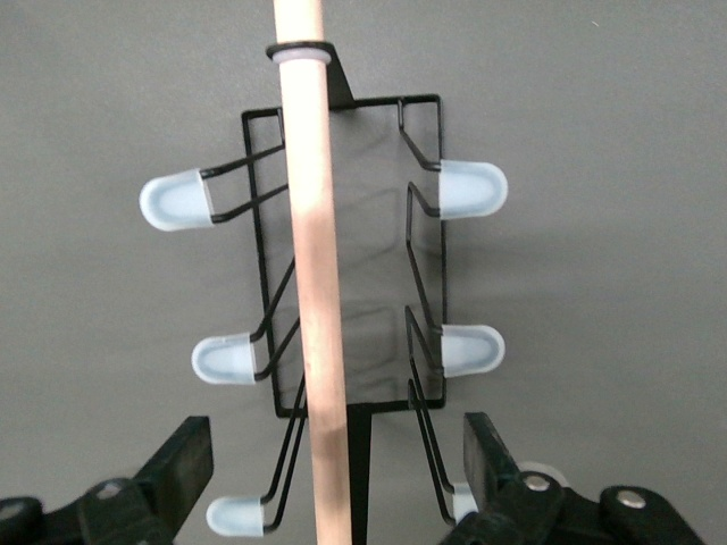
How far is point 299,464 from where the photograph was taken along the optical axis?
36.0 centimetres

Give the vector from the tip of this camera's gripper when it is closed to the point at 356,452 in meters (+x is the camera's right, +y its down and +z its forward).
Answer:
(0.002, 0.078, 0.188)

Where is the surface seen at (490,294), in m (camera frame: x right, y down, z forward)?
(0.090, 0.013, 0.323)

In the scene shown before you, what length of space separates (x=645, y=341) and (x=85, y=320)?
16.71 inches

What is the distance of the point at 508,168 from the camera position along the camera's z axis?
301mm

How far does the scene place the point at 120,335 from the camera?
33.4cm

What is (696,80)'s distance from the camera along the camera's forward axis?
28.5 cm

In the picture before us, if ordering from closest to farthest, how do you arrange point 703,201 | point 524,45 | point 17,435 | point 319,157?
point 319,157, point 524,45, point 703,201, point 17,435

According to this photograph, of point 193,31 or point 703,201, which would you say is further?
point 703,201

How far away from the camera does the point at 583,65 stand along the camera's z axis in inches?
11.17

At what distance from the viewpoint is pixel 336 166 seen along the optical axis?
0.30 meters

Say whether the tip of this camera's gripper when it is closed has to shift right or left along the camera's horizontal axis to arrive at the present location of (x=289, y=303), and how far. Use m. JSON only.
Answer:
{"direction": "left", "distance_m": 0.047}

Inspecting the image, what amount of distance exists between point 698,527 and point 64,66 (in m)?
0.60

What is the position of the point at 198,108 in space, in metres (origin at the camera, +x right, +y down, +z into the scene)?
(-0.113, -0.113, 0.294)

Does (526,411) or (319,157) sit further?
(526,411)

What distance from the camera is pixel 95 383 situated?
0.34 metres

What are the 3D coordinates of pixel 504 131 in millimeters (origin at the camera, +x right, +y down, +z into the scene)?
(93, -98, 295)

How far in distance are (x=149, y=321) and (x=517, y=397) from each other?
0.948ft

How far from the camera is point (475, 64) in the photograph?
0.28 metres

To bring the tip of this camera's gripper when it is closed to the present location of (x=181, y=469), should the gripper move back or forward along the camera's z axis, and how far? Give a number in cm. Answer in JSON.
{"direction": "back", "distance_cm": 3.7}

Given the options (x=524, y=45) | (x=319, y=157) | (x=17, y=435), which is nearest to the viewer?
(x=319, y=157)

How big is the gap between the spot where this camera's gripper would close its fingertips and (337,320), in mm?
51

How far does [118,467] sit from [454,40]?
1.361 ft

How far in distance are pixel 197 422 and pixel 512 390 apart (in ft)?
0.87

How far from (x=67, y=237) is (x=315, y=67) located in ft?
0.91

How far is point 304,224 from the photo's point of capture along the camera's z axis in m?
0.14
